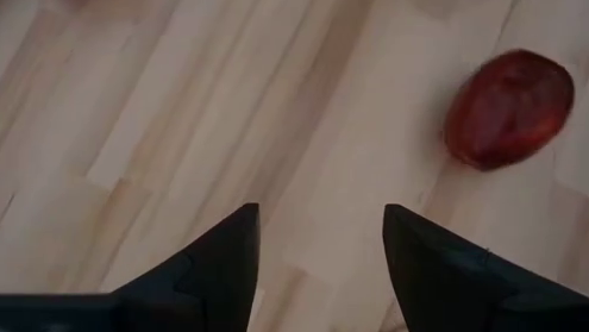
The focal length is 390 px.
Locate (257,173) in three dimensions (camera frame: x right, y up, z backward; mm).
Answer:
(-29, -6, -304)

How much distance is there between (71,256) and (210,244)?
25.6cm

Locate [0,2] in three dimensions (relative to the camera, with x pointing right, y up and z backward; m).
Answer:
(-0.230, 0.127, -0.294)

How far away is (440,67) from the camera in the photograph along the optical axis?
0.331 m

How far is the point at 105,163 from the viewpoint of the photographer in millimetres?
291

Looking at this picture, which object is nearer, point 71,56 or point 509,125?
point 509,125

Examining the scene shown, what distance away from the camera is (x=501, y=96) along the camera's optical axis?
265mm

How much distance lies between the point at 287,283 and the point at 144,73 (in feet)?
0.653

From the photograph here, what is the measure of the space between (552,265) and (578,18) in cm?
22.7

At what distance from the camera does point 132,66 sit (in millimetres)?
301

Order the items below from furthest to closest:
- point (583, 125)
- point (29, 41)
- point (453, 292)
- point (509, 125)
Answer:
point (583, 125) > point (29, 41) > point (509, 125) > point (453, 292)

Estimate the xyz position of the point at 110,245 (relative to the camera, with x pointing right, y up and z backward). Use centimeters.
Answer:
(-13.8, -5.9, -28.6)

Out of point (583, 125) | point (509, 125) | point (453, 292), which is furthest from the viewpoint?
point (583, 125)

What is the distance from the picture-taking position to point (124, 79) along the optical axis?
0.981 feet

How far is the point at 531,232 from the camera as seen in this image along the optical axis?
0.325 metres

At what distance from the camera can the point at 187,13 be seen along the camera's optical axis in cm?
31.0

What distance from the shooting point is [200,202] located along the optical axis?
29.7cm

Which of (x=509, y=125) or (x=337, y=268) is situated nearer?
(x=509, y=125)

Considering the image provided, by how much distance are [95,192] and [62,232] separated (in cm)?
3.7

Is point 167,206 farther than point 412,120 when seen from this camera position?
No

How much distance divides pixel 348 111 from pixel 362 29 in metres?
0.073

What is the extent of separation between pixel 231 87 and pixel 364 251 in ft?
0.554

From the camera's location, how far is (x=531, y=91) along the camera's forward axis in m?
0.258
